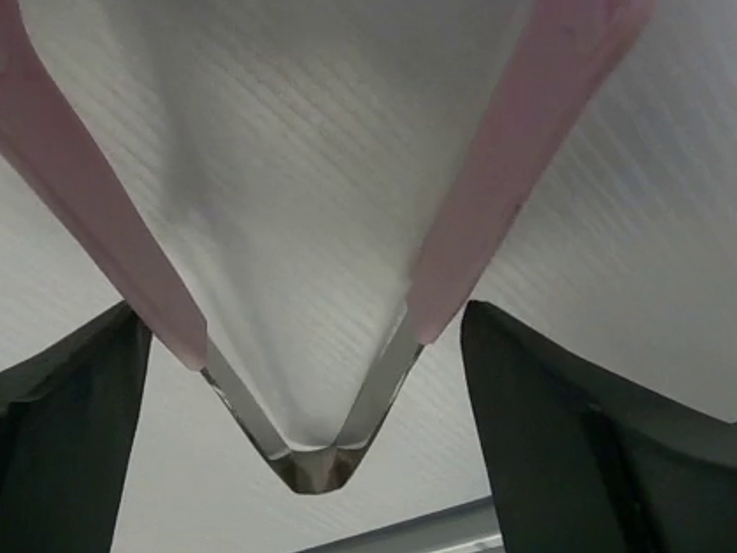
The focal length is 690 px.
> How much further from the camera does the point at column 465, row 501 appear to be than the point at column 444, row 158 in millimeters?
About 110 mm
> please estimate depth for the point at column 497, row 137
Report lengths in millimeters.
About 121 mm
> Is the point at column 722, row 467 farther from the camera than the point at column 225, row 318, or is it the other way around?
The point at column 225, row 318
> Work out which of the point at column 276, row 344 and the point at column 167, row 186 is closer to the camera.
The point at column 167, row 186
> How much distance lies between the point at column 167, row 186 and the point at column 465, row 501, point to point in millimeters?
About 161 mm
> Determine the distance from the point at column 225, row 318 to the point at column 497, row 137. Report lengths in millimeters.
About 86 mm
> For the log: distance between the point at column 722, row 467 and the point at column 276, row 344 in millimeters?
About 128 mm
